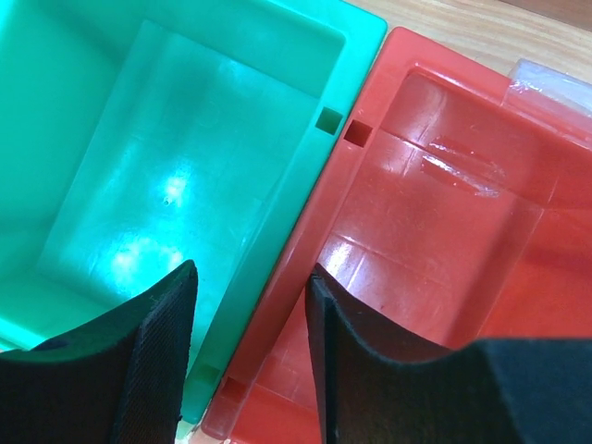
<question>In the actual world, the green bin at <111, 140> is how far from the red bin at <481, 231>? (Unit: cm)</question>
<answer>Approx. 19.0 cm</answer>
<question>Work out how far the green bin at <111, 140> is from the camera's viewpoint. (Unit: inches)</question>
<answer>Approx. 7.7 in</answer>
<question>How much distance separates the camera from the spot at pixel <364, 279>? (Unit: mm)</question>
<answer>Approx. 201 mm</answer>
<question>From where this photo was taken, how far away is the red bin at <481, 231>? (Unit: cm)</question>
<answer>Approx. 20.1 cm</answer>
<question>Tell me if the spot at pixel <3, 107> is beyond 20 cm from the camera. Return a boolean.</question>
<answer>False</answer>
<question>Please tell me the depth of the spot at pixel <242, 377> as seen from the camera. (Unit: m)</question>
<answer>Approx. 0.126 m</answer>
